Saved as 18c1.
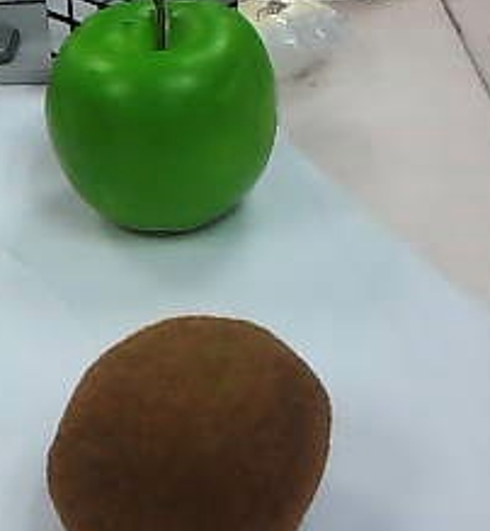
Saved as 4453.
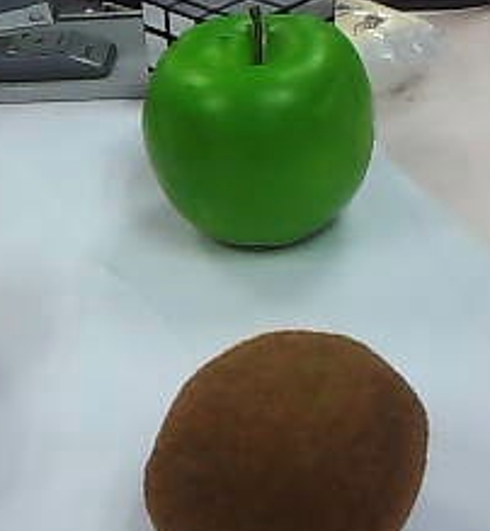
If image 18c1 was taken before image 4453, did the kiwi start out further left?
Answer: yes
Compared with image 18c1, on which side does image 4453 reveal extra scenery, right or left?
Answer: left
